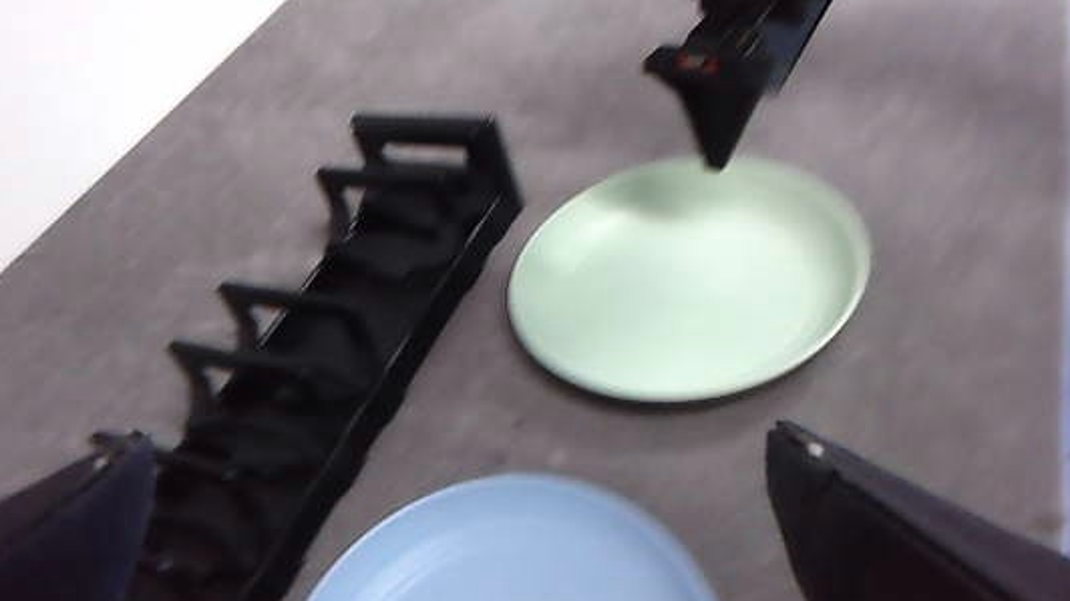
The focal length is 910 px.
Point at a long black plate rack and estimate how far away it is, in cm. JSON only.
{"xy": [292, 403], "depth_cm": 53.5}
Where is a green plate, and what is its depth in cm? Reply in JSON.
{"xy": [680, 282], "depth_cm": 54.9}
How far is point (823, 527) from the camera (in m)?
0.115
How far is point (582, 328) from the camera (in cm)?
54.3
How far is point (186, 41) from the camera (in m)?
0.943
